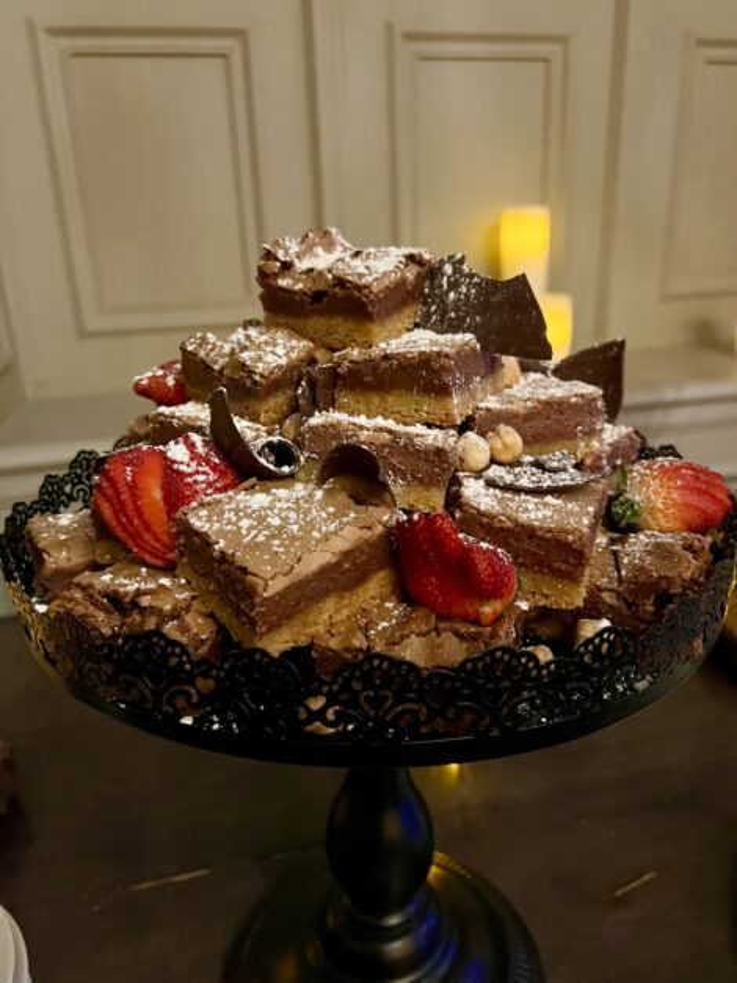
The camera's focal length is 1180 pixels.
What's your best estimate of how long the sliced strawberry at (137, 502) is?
about 4.2 centimetres
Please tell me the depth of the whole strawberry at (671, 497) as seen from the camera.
about 44.3 centimetres
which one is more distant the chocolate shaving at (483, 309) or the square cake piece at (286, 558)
the chocolate shaving
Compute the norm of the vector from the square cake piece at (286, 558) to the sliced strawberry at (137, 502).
about 6.8 centimetres
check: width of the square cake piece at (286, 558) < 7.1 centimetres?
yes
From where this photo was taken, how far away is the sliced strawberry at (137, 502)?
about 41.3 centimetres
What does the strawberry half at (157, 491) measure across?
about 4.0 centimetres
